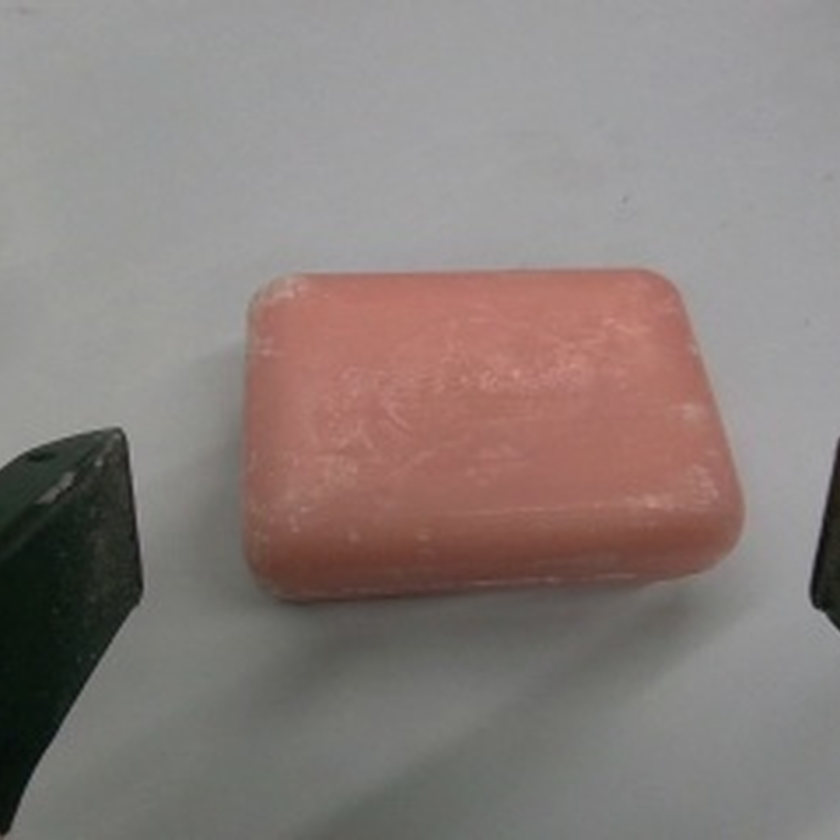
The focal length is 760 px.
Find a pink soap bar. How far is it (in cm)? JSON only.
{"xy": [488, 446], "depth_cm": 11.5}
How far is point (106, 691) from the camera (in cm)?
12.3
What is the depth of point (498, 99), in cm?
19.6
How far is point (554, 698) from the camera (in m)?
0.126
